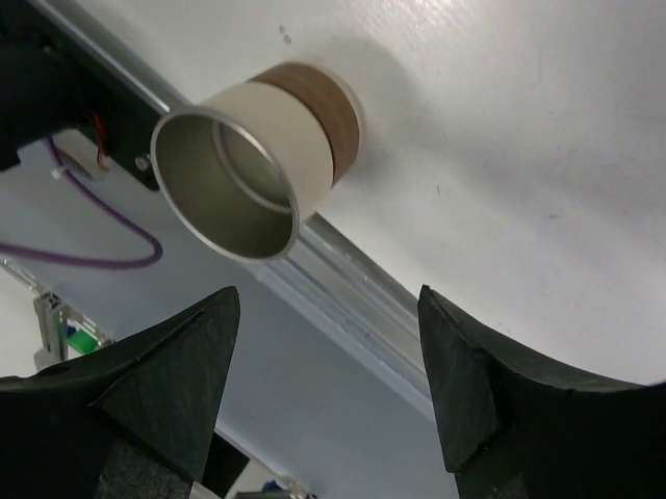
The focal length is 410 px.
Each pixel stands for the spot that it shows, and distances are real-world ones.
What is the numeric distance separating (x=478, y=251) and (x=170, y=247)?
11.39 inches

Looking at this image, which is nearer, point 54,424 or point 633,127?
point 54,424

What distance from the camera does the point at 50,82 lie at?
26.6cm

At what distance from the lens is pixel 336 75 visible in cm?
21.1

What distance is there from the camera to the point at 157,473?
86 mm

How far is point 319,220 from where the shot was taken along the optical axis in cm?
28.2

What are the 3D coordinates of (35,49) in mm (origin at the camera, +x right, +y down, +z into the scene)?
(-199, -129, 265)

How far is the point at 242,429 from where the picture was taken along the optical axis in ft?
2.095

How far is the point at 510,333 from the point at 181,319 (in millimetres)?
223

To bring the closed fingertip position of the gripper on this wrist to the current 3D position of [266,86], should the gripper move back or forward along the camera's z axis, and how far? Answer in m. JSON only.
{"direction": "forward", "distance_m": 0.031}

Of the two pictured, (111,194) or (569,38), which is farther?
(111,194)

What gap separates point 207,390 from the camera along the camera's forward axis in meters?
0.116

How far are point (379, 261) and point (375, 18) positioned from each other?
0.487ft

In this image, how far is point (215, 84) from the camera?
0.249m

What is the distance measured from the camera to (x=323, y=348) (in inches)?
14.94

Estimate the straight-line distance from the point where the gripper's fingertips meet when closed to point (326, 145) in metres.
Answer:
0.075

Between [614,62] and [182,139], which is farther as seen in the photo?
[182,139]

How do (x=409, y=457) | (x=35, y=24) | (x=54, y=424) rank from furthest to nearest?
(x=409, y=457), (x=35, y=24), (x=54, y=424)

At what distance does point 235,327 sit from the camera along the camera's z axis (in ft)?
0.480

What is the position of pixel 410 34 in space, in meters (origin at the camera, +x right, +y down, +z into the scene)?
(0.031, -0.096, 0.183)

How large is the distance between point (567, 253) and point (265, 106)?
0.552ft

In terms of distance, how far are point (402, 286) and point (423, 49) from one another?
0.155 meters

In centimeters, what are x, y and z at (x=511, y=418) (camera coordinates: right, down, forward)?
(2.8, 2.8, 6.6)

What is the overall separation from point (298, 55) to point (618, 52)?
0.144 metres

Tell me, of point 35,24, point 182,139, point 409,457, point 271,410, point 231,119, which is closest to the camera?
point 231,119

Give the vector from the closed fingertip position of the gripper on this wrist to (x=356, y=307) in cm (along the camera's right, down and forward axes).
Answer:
(1.7, 2.8, 16.9)

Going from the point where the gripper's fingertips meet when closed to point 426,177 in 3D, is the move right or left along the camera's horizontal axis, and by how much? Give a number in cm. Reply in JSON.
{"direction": "right", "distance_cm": 5.2}
